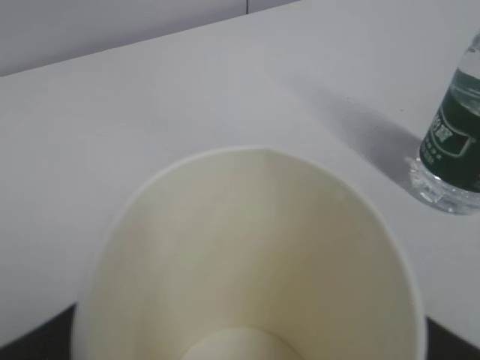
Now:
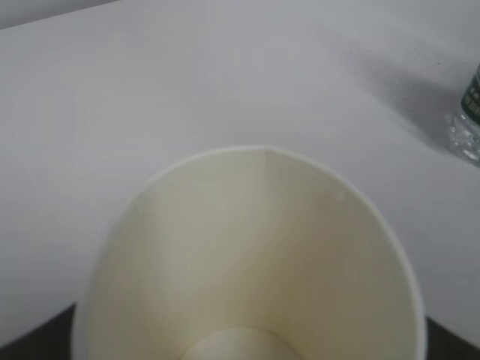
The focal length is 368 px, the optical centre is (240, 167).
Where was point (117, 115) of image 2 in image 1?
[98, 158]
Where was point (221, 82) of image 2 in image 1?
[198, 126]
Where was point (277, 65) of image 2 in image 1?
[251, 110]
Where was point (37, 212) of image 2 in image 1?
[15, 252]
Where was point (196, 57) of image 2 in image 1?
[177, 102]
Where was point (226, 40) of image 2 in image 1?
[206, 86]
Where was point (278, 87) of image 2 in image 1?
[251, 131]
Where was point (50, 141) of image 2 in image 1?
[33, 183]
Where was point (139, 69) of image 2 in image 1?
[122, 114]
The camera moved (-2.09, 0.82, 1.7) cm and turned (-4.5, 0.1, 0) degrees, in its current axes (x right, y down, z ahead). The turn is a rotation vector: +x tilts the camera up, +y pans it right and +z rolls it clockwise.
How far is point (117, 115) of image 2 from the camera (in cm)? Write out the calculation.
In image 1: (98, 158)
Lens distortion: small
Corrected for the turn = (98, 158) rotated by (4.5, -0.1, 0) degrees = (97, 129)
Shift in x = 97 - 117 = -20 px
Pixels from centre = 97 - 240 = -143 px
Depth = (focal length * move right - pixels from centre * move ahead) / shift = (368 * (-2.09) - (-143) * 1.7) / (-20) = (-769.12 - (-243.1)) / (-20) = -526.02 / (-20) = 26.3 cm
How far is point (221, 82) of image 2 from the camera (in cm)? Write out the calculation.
In image 1: (198, 126)
Lens distortion: small
Corrected for the turn = (198, 126) rotated by (4.5, -0.1, 0) degrees = (197, 96)
Shift in x = 197 - 221 = -24 px
Pixels from centre = 197 - 240 = -43 px
Depth = (focal length * move right - pixels from centre * move ahead) / shift = (368 * (-2.09) - (-43) * 1.7) / (-24) = (-769.12 - (-73.1)) / (-24) = -696.02 / (-24) = 29.0 cm
